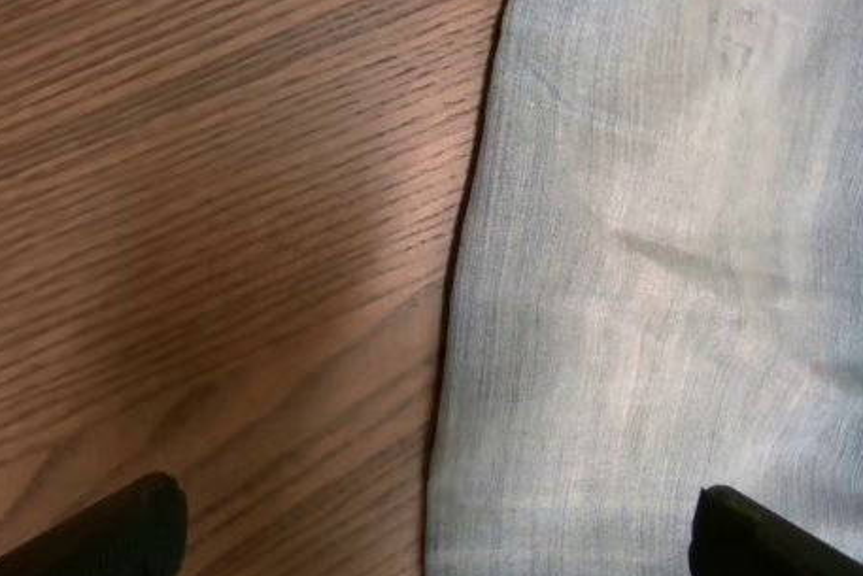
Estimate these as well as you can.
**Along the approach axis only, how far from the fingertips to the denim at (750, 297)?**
0.132 m.

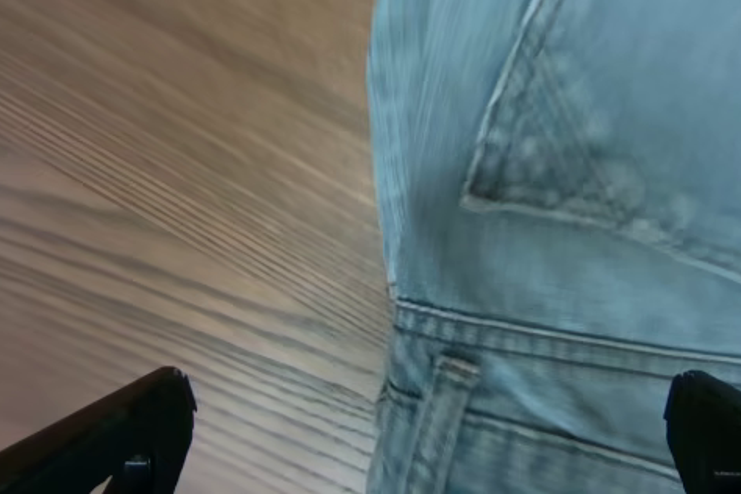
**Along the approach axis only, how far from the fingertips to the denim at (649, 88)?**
0.134 m.

